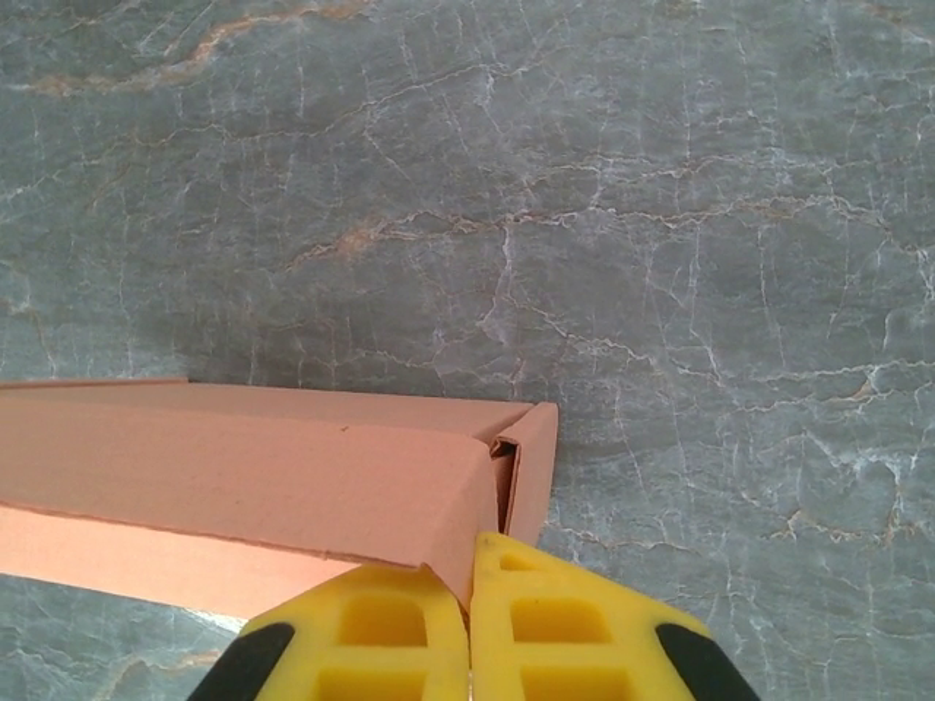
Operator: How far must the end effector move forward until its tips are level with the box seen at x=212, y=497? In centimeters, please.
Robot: around 1.2 centimeters
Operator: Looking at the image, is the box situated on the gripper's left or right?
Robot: left
